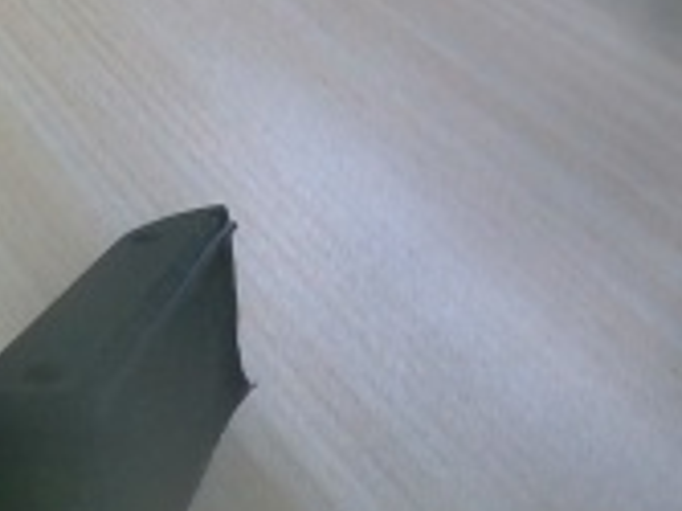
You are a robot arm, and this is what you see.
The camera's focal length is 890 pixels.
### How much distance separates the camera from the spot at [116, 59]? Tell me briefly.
Looks like 162 millimetres.

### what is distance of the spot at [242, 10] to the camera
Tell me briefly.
Maybe 163 millimetres.

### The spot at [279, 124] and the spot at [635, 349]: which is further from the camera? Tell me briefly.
It's the spot at [279, 124].

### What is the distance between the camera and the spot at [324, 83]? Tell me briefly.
The spot at [324, 83] sits about 152 millimetres away.

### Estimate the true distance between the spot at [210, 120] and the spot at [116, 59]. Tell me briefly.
23 millimetres

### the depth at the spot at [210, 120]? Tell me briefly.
It's about 152 millimetres away.

